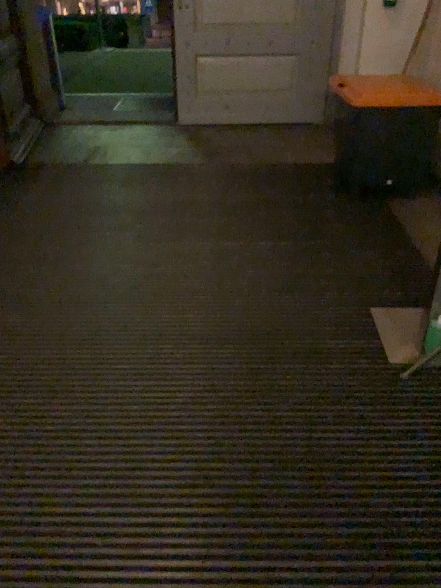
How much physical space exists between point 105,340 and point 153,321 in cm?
24

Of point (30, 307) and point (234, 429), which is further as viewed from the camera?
point (30, 307)

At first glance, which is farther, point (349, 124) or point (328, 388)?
point (349, 124)

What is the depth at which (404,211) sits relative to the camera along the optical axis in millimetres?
3324

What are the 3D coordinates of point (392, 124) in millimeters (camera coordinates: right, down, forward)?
(1092, -1031, 3105)

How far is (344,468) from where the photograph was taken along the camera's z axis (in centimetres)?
161

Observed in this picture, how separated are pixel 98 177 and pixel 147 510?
307 cm

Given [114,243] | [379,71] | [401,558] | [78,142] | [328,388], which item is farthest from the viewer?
[78,142]

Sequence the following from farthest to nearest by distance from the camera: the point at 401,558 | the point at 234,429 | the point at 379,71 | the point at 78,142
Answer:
the point at 78,142 → the point at 379,71 → the point at 234,429 → the point at 401,558

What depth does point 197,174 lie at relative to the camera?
4.02 m

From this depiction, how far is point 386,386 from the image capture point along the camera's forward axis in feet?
6.35

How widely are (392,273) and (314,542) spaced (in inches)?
64.7

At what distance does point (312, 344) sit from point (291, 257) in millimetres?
811

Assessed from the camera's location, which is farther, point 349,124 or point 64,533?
point 349,124

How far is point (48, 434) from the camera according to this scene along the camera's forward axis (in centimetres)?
175

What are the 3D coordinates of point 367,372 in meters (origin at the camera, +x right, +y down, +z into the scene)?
(0.60, 0.34, 2.01)

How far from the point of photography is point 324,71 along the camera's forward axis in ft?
15.7

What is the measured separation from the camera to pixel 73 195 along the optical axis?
3689 mm

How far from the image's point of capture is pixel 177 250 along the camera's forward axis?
293 cm

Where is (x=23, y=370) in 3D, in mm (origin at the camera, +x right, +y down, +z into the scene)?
(-813, 340, 2037)

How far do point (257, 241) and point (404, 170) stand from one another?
3.71 ft

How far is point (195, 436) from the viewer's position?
173 cm

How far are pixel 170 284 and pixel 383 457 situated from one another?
138cm
